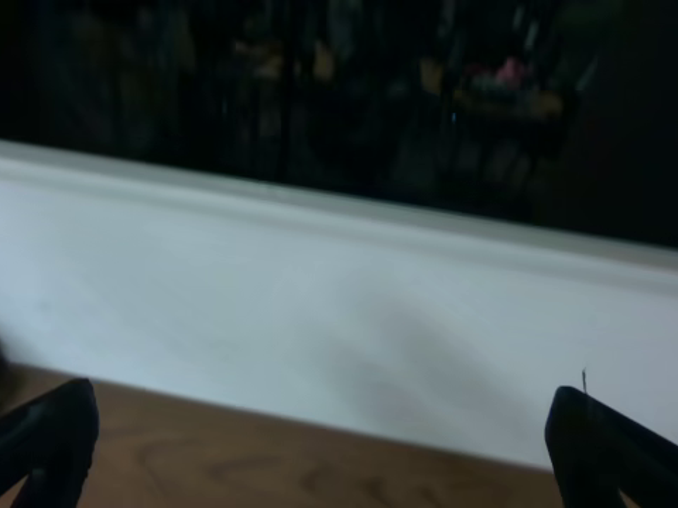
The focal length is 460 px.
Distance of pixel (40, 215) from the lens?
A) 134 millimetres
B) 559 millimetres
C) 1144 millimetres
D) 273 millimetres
B) 559 millimetres
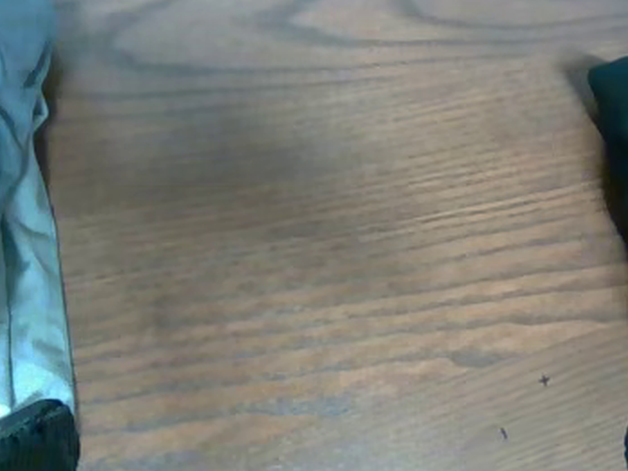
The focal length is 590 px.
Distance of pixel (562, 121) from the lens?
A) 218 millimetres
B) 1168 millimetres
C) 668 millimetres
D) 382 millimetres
D) 382 millimetres
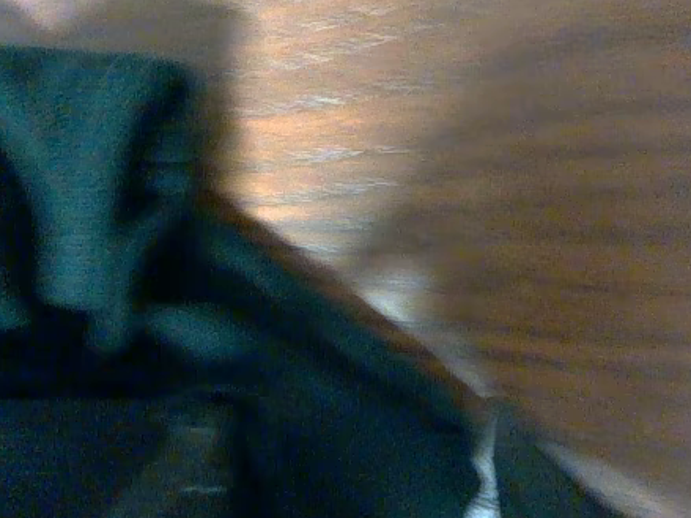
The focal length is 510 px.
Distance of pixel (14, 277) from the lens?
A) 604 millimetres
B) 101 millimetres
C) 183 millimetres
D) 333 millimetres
B) 101 millimetres
